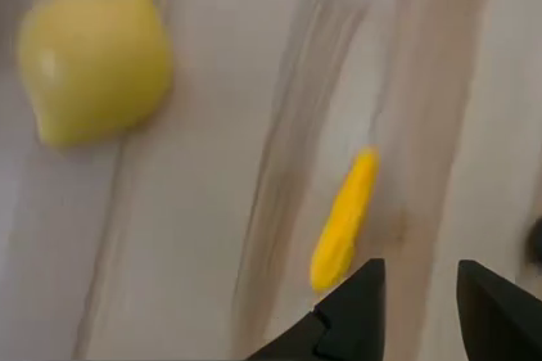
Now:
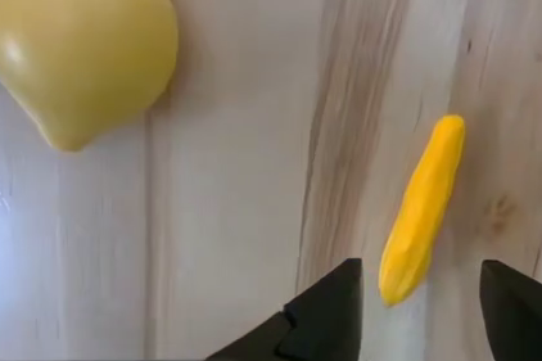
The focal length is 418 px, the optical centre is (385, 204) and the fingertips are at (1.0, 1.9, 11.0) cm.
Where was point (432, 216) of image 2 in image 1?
[354, 220]
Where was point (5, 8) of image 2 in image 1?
[48, 32]
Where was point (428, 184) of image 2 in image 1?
[354, 196]
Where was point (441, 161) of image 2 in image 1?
[363, 179]
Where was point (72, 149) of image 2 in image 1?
[58, 151]
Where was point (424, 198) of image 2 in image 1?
[349, 206]
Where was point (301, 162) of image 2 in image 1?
[250, 180]
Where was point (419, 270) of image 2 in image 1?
[343, 263]
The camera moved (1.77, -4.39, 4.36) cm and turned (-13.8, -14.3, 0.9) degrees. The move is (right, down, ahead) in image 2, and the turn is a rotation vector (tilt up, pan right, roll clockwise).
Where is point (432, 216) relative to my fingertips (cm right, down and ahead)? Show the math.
Match in image 1: (354, 220)
Lens distortion: small
Without the rotation = (354, 220) rotated by (13.8, 14.3, -0.9) degrees = (460, 117)
Disparity in y = 117 - 216 = -99 px
Pixels from centre = 117 - 204 = -87 px
Depth = (focal length * move down - pixels from centre * move ahead) / disparity = (418 * (-4.39) - (-87) * 4.36) / (-99) = (-1835.02 - (-379.32)) / (-99) = -1455.7 / (-99) = 14.7 cm
Right of the camera = (x - centre x) * depth / focal length = (432 - 385) * 14.7 / 418 = 1.7 cm
Down from the camera = (y - centre y) * depth / focal length = (216 - 204) * 14.7 / 418 = 0.4 cm
From the fingertips = (right, down, depth) - fingertips = (1.7, 0.4, 14.7) - (1.0, 1.9, 11.0) = (0.7, -1.5, 3.7) cm
Between the fingers? no
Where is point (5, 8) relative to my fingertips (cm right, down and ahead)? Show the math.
Match in image 1: (48, 32)
Lens distortion: small
Without the rotation = (48, 32) rotated by (13.8, 14.3, -0.9) degrees = (162, -56)
Disparity in x = 162 - 5 = 157 px
Pixels from centre = 162 - 385 = -223 px
Depth = (focal length * move right - pixels from centre * move ahead) / disparity = (418 * 1.77 - (-223) * 4.36) / 157 = (739.86 - (-972.28)) / 157 = 1712.14 / 157 = 10.9 cm
Right of the camera = (x - centre x) * depth / focal length = (5 - 385) * 10.9 / 418 = -9.9 cm
Down from the camera = (y - centre y) * depth / focal length = (8 - 204) * 10.9 / 418 = -5.1 cm
From the fingertips = (right, down, depth) - fingertips = (-9.9, -5.1, 10.9) - (1.0, 1.9, 11.0) = (-10.9, -7.0, -0.1) cm
Between the fingers? no
